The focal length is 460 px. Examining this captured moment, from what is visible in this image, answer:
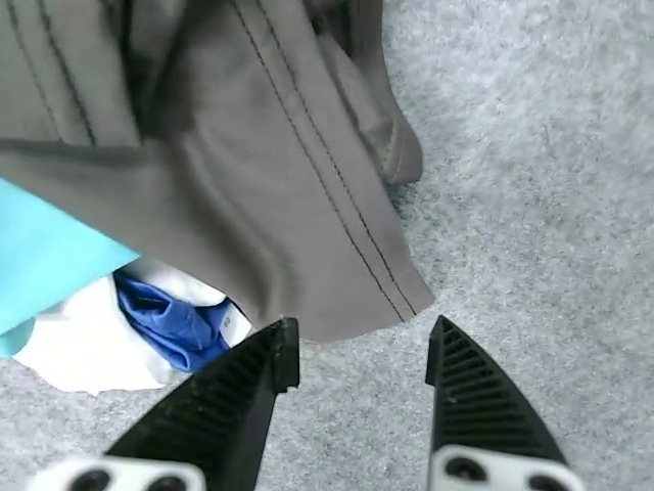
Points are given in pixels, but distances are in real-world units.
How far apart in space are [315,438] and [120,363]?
0.399 ft

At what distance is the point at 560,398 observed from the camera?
0.247 m

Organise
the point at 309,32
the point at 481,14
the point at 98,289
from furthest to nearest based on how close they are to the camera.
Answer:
the point at 481,14 → the point at 98,289 → the point at 309,32

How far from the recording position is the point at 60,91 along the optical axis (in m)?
0.119

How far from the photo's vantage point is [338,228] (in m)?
0.165

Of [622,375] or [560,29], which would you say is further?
[622,375]

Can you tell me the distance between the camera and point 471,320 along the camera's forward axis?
232 mm

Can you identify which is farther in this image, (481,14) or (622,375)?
(622,375)

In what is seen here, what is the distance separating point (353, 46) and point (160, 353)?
0.450ft

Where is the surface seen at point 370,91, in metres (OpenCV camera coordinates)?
(0.017, -0.048, 0.150)

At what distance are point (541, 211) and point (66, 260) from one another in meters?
0.195

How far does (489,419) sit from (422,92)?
0.482 ft

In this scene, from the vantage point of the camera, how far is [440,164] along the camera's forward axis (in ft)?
0.681

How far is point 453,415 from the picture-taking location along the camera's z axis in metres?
0.090

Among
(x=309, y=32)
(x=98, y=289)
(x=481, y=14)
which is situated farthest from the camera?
(x=481, y=14)

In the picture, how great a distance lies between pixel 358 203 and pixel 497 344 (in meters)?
0.126

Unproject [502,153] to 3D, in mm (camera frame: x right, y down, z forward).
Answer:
(82, -39, 206)

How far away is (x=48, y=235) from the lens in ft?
0.470

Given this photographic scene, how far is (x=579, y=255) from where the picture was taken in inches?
8.72

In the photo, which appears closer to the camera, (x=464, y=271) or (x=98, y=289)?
(x=98, y=289)

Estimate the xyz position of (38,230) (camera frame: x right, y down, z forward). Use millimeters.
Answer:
(-85, -3, 143)

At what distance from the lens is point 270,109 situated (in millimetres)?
143

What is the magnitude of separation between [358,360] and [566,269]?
110 mm
